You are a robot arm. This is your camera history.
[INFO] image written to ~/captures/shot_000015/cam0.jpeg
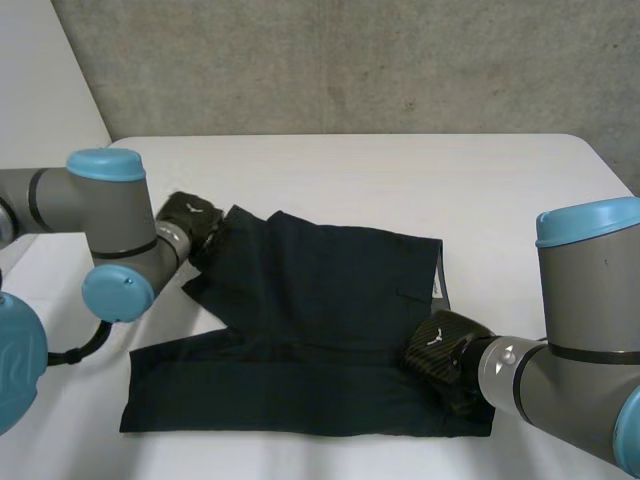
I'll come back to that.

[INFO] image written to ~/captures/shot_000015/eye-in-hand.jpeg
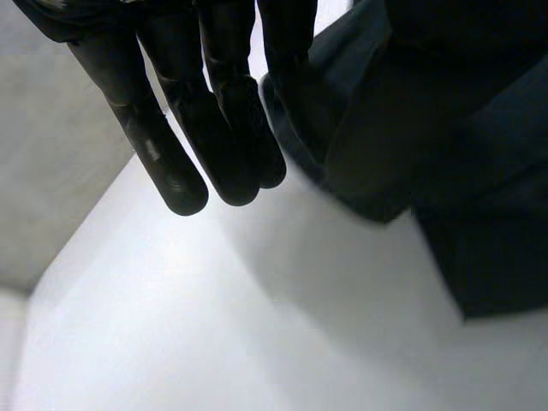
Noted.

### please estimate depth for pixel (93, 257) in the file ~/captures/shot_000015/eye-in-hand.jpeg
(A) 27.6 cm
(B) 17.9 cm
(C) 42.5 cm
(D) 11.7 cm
(C)

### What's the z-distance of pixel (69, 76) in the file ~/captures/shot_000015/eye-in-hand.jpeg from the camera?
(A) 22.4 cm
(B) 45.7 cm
(B)

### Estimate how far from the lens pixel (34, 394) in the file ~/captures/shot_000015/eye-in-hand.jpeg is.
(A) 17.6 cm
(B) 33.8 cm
(B)

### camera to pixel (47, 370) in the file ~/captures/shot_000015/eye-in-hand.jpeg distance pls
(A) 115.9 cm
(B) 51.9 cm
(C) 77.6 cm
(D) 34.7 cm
(D)

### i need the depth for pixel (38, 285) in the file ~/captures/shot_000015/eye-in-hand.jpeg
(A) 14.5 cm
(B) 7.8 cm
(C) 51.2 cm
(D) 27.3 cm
(C)

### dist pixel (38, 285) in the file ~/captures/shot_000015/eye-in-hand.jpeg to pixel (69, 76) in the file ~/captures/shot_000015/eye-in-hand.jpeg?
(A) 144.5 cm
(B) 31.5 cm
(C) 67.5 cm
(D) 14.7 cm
(B)

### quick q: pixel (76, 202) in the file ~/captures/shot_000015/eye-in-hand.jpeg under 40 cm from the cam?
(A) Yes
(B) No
(B)

